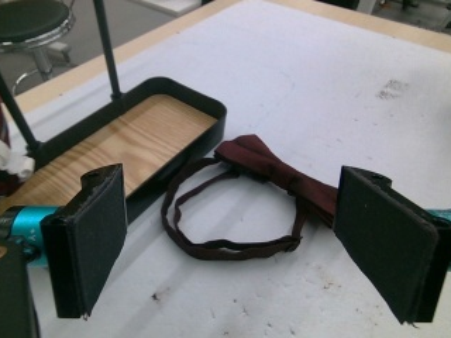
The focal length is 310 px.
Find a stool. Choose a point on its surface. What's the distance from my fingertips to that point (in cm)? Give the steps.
Where the fingertips would meet: at (228, 185), depth ≈ 11.2 cm
Stool: at (23, 24), depth ≈ 97.2 cm
Ahead = object depth - fingertip depth = 97.2 - 11.2 = 86.0 cm
Right of the fingertips ≈ -57.5 cm
Down from the fingertips ≈ -46.7 cm
Distance = √(ahead² + right² + down²) = √(86.0² + (-57.5)² + (-46.7)²) = 113.5 cm
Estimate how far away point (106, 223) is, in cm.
8.4
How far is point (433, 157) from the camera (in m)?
0.286
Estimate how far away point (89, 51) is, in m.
1.672
